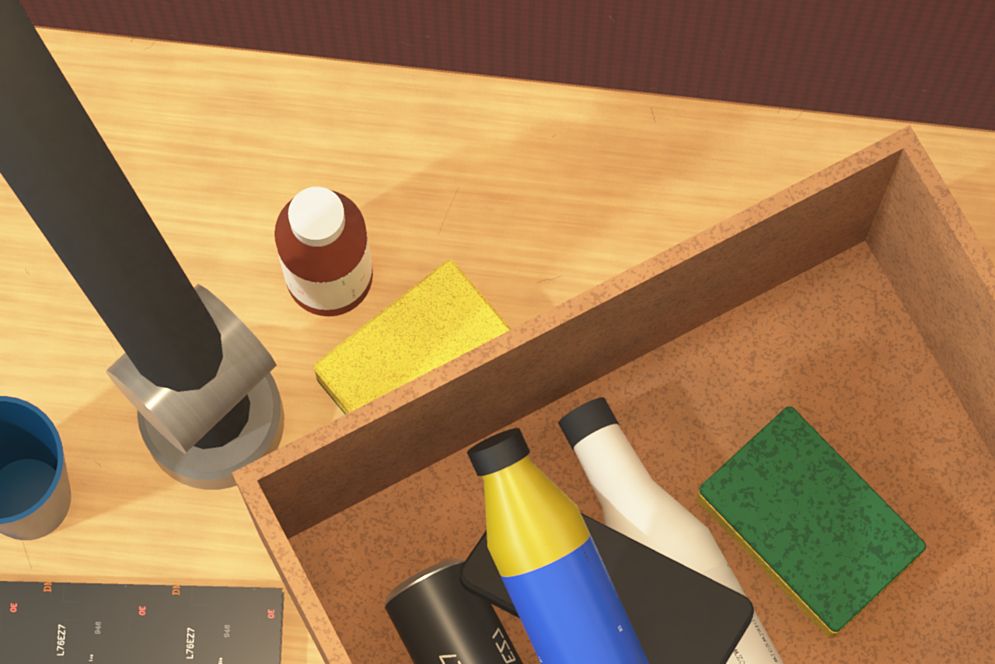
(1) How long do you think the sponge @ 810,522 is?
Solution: 0.4 feet
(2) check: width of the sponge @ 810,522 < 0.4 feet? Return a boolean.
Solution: true
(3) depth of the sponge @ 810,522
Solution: 5.2 feet
